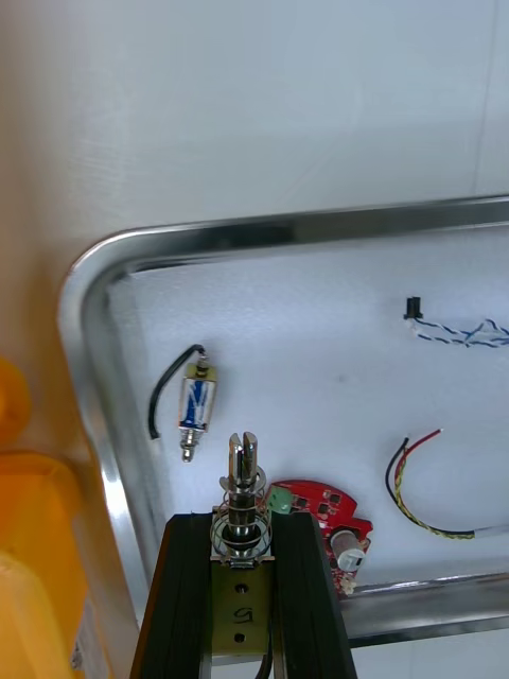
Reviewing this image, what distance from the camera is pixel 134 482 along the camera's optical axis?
209 mm

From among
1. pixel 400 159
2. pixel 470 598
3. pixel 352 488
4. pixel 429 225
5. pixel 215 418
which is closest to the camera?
pixel 429 225

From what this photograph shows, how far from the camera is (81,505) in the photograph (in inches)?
9.11

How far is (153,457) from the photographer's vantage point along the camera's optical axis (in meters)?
0.222

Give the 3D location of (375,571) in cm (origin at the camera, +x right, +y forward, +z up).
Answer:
(8.4, 26.3, -15.5)

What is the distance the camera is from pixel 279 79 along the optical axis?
0.552 ft

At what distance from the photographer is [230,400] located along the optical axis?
0.699 feet

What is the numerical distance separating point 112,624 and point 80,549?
0.068 m

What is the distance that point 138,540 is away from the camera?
0.211 m

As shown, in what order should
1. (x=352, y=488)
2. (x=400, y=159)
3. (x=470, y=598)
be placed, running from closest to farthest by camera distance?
1. (x=400, y=159)
2. (x=352, y=488)
3. (x=470, y=598)

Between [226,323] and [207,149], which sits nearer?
[207,149]

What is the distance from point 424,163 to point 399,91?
0.032 metres

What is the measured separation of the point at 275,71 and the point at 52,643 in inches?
10.11

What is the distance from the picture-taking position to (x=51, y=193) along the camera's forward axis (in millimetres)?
177

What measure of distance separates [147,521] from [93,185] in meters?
0.173

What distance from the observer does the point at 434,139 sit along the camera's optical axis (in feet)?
0.593

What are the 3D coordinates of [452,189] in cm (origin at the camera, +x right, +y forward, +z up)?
(9.5, 18.9, 6.4)

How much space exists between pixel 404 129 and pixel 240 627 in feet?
0.619

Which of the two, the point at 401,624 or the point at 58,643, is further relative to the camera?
the point at 401,624

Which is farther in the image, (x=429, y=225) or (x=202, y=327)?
(x=202, y=327)

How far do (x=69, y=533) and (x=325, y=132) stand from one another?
0.793 feet

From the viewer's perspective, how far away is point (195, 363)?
203 mm

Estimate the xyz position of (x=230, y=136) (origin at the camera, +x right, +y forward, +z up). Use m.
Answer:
(-0.006, 0.174, 0.081)
